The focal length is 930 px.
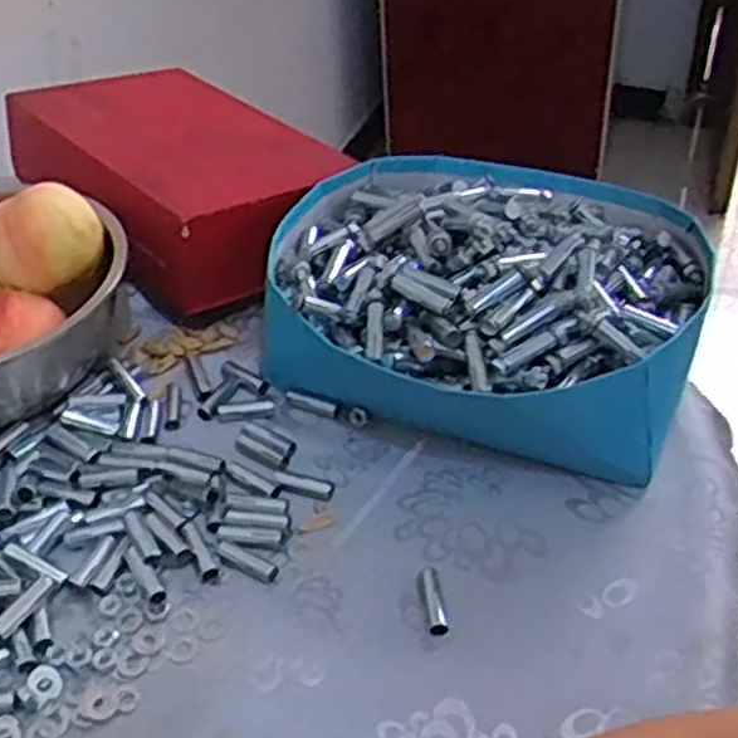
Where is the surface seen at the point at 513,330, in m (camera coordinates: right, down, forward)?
(0.087, -0.024, 0.557)

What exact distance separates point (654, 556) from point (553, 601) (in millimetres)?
71

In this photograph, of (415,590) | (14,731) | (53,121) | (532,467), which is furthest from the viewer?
(53,121)

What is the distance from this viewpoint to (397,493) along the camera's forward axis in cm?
59.1

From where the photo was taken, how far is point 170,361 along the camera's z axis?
699mm

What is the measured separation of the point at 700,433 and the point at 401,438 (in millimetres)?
203

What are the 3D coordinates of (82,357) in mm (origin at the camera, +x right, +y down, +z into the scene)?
(-204, -8, 663)

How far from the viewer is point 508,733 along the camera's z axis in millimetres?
466

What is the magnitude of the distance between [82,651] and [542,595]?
258mm

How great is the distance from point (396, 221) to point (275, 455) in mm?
181

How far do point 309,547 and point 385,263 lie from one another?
19.0 centimetres

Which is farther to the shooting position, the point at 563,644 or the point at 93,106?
the point at 93,106

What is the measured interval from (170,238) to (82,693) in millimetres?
329

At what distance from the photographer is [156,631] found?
1.708 feet

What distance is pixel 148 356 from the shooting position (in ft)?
2.30

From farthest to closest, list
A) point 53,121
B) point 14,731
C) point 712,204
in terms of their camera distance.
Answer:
point 712,204
point 53,121
point 14,731

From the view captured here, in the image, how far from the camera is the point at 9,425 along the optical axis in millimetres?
623

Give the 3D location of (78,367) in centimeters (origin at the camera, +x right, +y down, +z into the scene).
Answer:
(-20.6, -0.1, 66.1)

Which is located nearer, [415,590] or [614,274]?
[415,590]

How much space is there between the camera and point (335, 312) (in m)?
0.60

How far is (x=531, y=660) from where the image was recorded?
1.622ft

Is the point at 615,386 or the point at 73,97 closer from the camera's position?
the point at 615,386

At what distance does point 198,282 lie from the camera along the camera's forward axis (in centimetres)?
69.4
